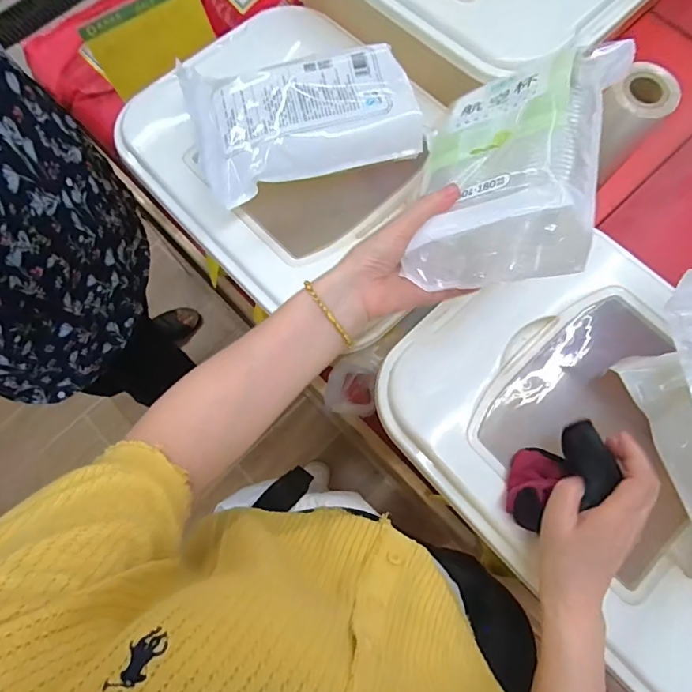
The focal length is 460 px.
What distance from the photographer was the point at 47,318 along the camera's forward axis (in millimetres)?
556

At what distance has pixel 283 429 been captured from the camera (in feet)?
4.741

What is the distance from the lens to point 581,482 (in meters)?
0.397

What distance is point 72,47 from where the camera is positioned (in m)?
0.824

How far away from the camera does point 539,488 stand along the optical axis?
0.411 meters

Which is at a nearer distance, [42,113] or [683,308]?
[683,308]

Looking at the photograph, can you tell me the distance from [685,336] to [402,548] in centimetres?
30.0

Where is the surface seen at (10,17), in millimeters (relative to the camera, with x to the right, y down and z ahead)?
(-1261, -1234, 1740)

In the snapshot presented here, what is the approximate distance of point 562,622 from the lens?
1.202 ft

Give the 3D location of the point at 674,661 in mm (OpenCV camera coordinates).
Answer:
(291, 280, 411)

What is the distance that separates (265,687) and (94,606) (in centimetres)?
9.0

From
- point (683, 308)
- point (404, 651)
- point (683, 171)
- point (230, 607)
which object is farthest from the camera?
point (683, 171)

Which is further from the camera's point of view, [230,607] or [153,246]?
[153,246]

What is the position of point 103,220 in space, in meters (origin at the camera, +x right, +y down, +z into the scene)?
(-0.315, -0.162, 0.601)

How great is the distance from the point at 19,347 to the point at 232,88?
38.9cm

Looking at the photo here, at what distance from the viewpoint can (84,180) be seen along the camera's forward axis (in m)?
0.564

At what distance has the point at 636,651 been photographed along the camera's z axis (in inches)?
16.39

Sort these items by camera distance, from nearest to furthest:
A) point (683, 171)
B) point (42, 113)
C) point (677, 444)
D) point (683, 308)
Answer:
point (683, 308) < point (677, 444) < point (42, 113) < point (683, 171)

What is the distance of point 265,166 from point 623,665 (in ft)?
1.946

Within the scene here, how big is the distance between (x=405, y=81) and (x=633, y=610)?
0.563 meters

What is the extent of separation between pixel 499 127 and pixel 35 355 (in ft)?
1.922

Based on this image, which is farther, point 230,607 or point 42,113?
point 42,113

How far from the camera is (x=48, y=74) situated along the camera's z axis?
83.9cm
